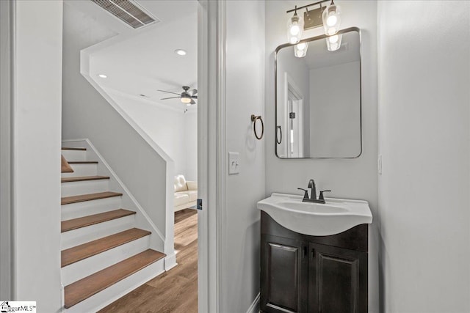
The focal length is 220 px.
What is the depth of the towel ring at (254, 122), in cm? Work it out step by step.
Endpoints: (254, 114), (259, 140)
Physical size ≈ 19.6 cm
Size in pixels = √((259 − 254)² + (140 − 114)²) = 26 px
Depth = focal length × physical size / size in pixels = 220 × 19.6 / 26 = 165.8 cm
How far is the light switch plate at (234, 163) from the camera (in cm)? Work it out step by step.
Endpoints: (233, 152), (233, 174)
Physical size ≈ 14.0 cm
Size in pixels = 174 − 152 = 22 px
Depth = focal length × physical size / size in pixels = 220 × 14.0 / 22 = 140.0 cm
